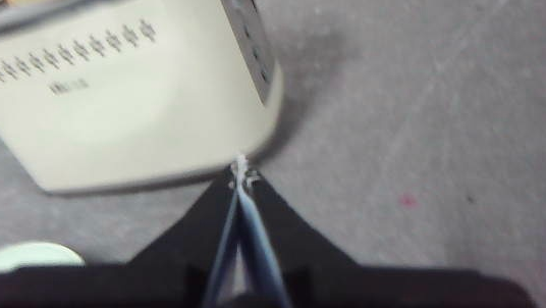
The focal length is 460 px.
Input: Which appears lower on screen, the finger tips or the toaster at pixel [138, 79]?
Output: the finger tips
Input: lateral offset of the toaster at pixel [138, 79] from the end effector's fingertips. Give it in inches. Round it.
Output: 3 to the left
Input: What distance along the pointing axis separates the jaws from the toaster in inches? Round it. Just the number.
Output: 8
